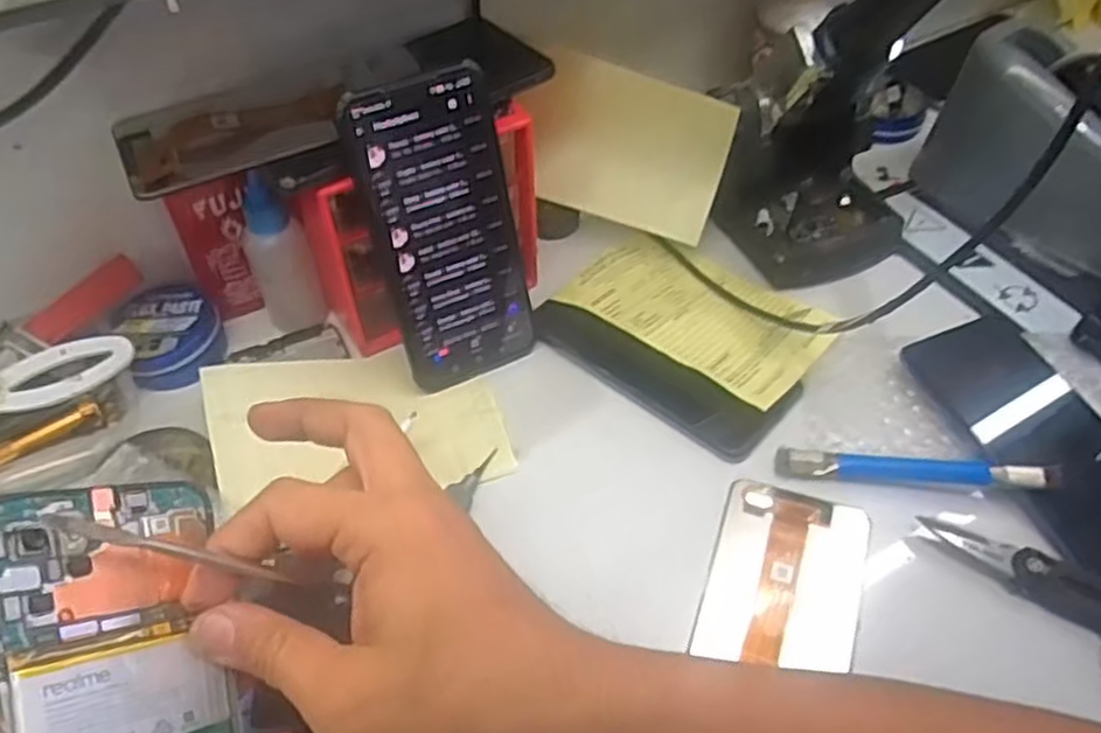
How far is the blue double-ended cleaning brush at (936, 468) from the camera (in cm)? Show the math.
Edges: (775, 463), (1062, 481)
Actual size across the line of sight ≈ 15.1 cm
Apparent size = sqrt((1062 - 775)^2 + (481 - 463)^2) = 288 px
Focal length ≈ 820 px
Depth = focal length * actual size / apparent size = 820 * 15.1 / 288 = 43.0 cm
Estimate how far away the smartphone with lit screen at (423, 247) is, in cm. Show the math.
Edges: (402, 81), (490, 371)
Actual size across the line of sight ≈ 16.3 cm
Apparent size = sqrt((490 - 402)^2 + (371 - 81)^2) = 303 px
Depth = focal length * actual size / apparent size = 820 * 16.3 / 303 = 44.1 cm
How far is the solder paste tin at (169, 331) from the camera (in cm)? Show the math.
Edges: (152, 287), (193, 384)
Actual size across the line of sight ≈ 6.3 cm
Apparent size = sqrt((193 - 152)^2 + (384 - 287)^2) = 105 px
Depth = focal length * actual size / apparent size = 820 * 6.3 / 105 = 49.2 cm
